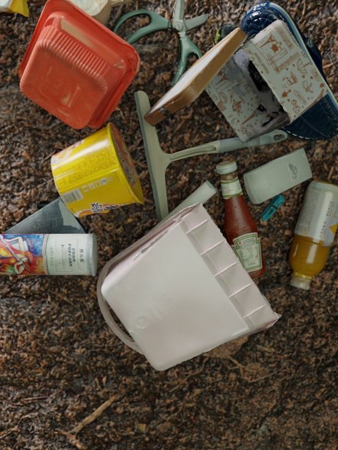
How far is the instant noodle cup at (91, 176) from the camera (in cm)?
91.9
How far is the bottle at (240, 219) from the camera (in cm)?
97.8
